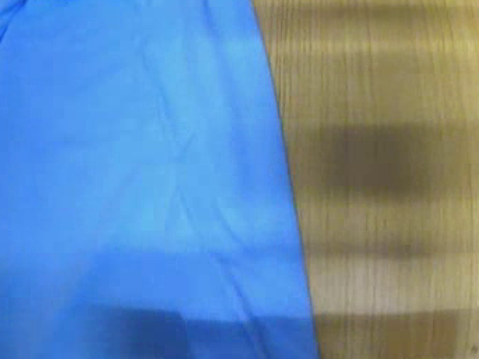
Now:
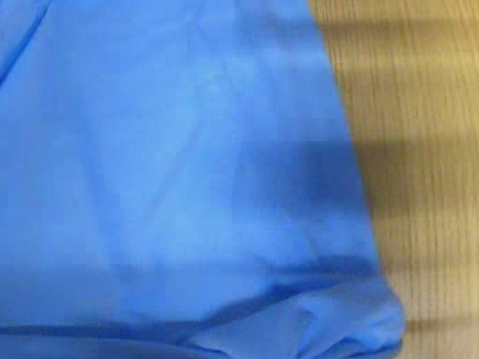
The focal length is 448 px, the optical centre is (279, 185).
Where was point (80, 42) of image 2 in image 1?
[33, 64]
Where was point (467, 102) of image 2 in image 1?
[421, 140]
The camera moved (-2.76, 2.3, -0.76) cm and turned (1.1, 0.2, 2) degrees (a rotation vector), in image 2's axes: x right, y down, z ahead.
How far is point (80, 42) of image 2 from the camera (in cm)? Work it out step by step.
Same point in image 1: (33, 64)
Lens distortion: too large to triangulate
Estimated depth ≈ 21.8 cm
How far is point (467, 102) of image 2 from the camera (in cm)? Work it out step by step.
Same point in image 1: (421, 140)
Lens distortion: too large to triangulate
Estimated depth ≈ 19.2 cm
